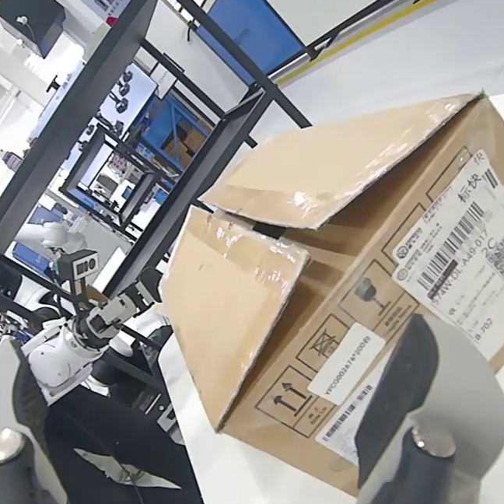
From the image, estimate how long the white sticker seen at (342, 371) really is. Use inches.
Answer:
2.1 in.
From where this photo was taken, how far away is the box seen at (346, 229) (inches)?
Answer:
9.3 in.
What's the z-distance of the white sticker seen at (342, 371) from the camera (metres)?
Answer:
0.240 m.
